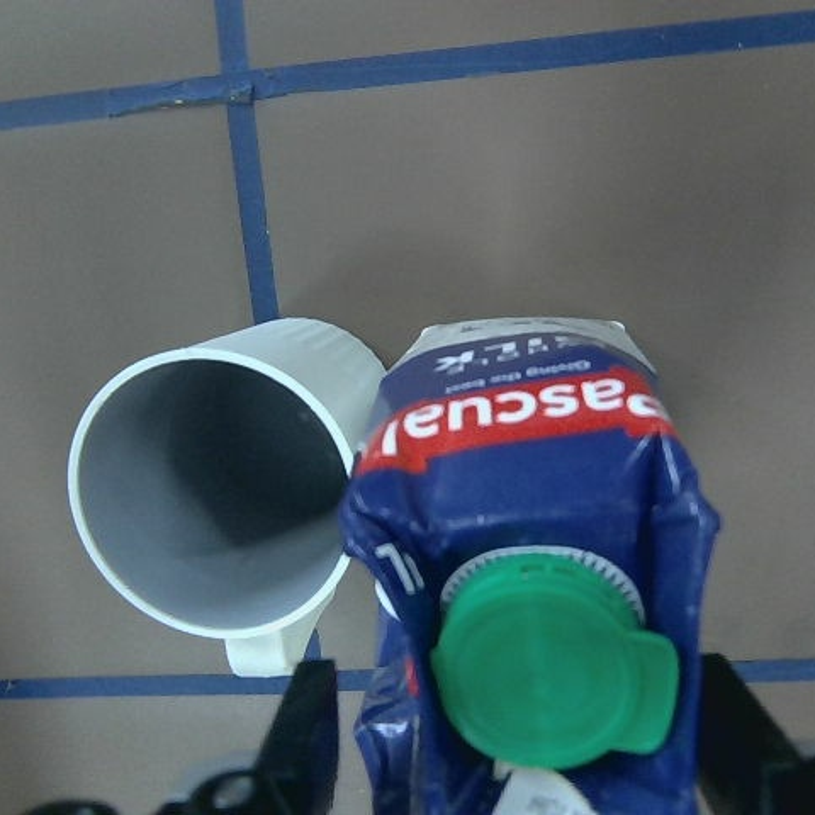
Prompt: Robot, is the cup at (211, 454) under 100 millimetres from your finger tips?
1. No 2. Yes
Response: 1

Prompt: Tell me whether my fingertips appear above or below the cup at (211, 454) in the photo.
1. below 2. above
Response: 1

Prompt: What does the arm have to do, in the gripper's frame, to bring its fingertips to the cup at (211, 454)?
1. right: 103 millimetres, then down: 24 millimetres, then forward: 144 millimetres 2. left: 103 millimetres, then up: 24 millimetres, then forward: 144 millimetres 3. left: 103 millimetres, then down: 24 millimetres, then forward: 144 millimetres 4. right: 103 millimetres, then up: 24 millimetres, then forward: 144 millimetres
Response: 2

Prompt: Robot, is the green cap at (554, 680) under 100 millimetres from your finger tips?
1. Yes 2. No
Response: 1

